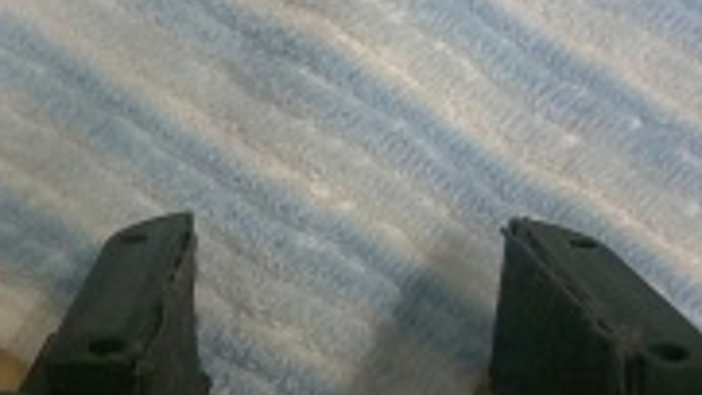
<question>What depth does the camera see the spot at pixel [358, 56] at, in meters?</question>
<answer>From the lens, the spot at pixel [358, 56] is about 0.133 m away.</answer>
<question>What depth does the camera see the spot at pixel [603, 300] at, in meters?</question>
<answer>From the lens, the spot at pixel [603, 300] is about 0.087 m away.</answer>
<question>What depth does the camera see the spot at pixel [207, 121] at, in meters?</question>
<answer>From the lens, the spot at pixel [207, 121] is about 0.128 m away.</answer>
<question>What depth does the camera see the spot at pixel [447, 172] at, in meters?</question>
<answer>From the lens, the spot at pixel [447, 172] is about 0.132 m away.</answer>
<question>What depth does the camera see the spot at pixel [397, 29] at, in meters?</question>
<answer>From the lens, the spot at pixel [397, 29] is about 0.135 m away.</answer>
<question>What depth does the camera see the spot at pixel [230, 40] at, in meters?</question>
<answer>From the lens, the spot at pixel [230, 40] is about 0.131 m away.</answer>
